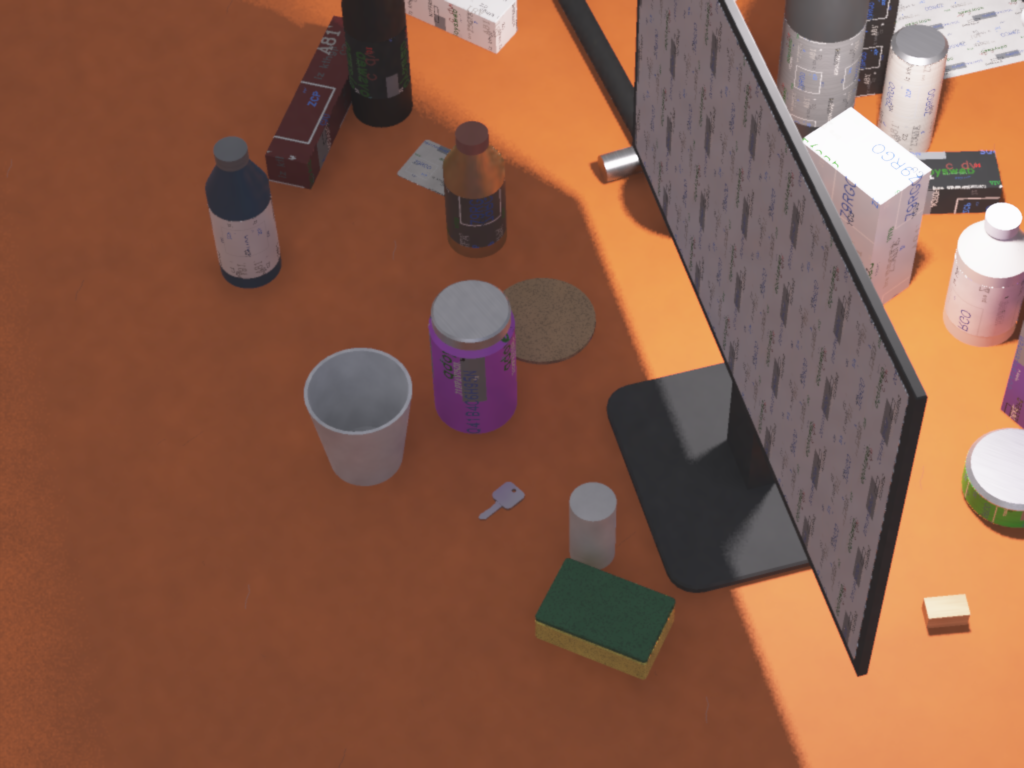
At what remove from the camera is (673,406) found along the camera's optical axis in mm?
1937

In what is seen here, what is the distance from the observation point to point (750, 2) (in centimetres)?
225.6

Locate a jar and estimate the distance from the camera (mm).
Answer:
(473,356), 1842 mm

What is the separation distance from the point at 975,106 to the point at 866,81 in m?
0.111

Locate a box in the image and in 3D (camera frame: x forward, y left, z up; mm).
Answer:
(313,114), at (2122, 191, 260)

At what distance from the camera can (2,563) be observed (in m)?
1.865

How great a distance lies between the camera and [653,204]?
6.868 feet

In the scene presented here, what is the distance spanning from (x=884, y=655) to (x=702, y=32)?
531 mm

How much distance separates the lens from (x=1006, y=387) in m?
1.913

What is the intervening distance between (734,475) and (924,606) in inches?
7.84

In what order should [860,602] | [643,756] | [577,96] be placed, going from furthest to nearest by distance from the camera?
1. [577,96]
2. [643,756]
3. [860,602]

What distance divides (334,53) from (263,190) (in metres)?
0.264

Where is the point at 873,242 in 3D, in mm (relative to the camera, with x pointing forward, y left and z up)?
(1917, -315, 123)

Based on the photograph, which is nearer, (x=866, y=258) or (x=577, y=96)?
(x=866, y=258)

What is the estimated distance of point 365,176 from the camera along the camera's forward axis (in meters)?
2.123

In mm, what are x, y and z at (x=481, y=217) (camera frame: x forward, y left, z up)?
(2013, 28, 152)

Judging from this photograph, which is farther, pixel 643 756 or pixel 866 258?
pixel 866 258

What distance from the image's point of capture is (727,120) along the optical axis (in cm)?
163.9

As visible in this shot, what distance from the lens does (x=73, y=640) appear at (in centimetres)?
181.8
